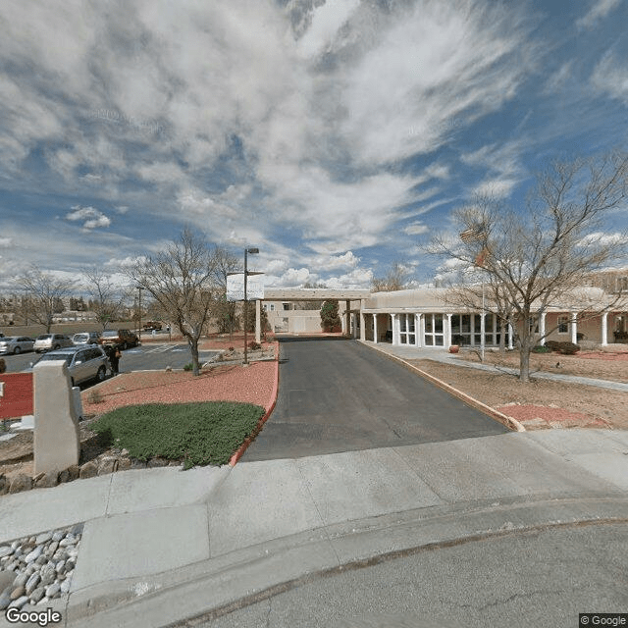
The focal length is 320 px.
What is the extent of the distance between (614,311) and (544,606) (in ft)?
85.3

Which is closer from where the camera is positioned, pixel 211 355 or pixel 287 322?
pixel 211 355

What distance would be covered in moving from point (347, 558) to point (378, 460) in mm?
2400

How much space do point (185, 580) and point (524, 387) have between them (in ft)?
40.6

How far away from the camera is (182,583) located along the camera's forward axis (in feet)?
11.6

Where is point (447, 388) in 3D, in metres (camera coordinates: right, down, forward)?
(4.64, 2.57, 11.14)

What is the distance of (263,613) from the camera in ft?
10.4

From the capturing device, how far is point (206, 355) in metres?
23.8

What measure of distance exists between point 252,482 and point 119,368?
16.3 meters

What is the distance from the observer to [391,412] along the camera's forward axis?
891cm

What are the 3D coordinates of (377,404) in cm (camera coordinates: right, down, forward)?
(190, 273, 966)

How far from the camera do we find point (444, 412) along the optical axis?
29.1 feet

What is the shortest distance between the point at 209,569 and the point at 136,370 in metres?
16.1

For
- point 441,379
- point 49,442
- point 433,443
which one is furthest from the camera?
point 441,379

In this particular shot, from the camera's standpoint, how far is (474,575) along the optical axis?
3529 mm

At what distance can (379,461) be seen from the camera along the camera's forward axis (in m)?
6.04

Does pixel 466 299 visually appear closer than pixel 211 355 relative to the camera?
Yes

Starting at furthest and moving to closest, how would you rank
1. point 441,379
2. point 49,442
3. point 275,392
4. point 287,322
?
point 287,322, point 441,379, point 275,392, point 49,442

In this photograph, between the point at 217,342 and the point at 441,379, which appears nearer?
the point at 441,379

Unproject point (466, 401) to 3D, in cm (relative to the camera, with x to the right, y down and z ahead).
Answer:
(462, 266, 974)

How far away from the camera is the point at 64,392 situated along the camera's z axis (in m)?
5.48

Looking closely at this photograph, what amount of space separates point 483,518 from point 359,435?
121 inches

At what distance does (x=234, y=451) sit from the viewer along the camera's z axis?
20.2ft
